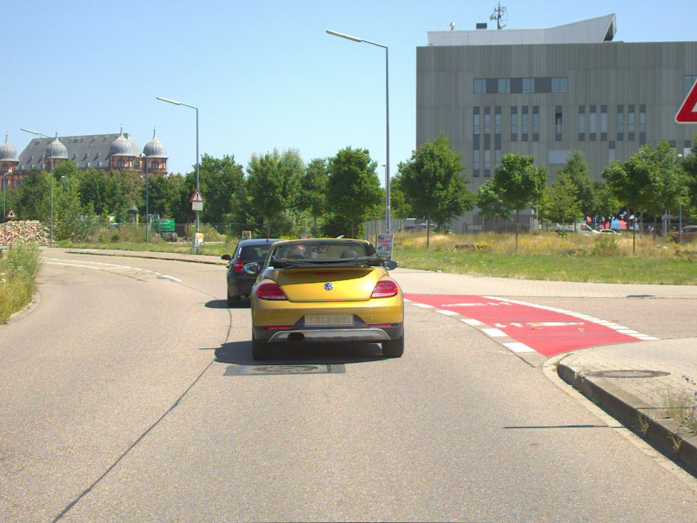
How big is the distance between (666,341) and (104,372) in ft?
23.3

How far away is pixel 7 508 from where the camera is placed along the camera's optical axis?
8.03 m

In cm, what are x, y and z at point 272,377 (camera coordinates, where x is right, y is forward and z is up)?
(-78, 1524, -118)

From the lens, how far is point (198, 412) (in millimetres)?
12386

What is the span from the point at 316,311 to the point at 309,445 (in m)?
5.92

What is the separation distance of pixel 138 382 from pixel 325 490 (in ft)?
21.9

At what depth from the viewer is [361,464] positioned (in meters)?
9.57

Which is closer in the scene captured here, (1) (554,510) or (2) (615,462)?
(1) (554,510)

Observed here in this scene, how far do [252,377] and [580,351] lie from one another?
4424 mm

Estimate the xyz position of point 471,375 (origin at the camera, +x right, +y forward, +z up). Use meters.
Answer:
(1.25, 15.14, -1.15)

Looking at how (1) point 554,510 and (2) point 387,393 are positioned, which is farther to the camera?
(2) point 387,393

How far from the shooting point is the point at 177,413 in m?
12.3

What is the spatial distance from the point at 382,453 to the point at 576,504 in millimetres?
2031

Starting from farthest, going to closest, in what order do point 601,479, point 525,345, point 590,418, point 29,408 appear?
point 525,345, point 29,408, point 590,418, point 601,479

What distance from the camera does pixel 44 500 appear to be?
8276 millimetres

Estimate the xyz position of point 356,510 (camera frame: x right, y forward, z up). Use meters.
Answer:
(0.04, 7.99, -1.32)

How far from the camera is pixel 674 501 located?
829 centimetres

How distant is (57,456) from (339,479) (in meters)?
2.13

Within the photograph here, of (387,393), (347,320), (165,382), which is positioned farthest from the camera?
(347,320)

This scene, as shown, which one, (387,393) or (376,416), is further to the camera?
(387,393)

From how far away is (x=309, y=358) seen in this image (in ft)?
57.3

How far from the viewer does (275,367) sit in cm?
1662

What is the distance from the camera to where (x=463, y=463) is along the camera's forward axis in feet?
31.5
